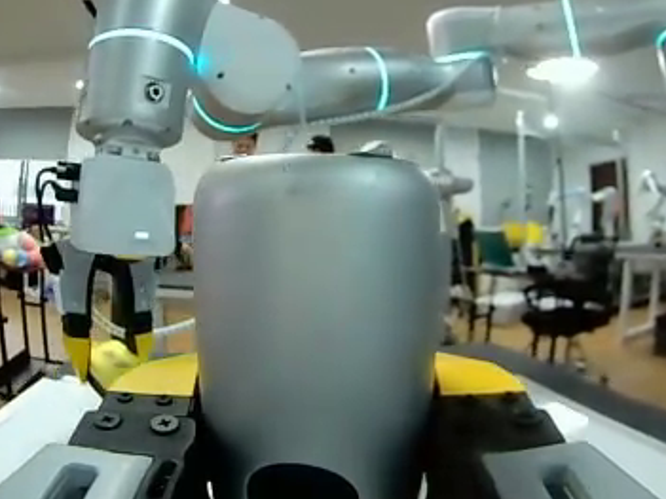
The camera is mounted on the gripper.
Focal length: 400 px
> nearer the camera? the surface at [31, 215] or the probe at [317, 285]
The probe at [317, 285]
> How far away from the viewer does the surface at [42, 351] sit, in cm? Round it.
211 cm
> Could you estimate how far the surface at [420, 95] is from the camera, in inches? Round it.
20 in
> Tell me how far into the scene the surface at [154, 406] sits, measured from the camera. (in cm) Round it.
8 cm
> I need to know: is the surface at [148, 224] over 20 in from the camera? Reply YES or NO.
NO
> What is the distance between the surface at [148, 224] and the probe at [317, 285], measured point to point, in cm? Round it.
25 cm
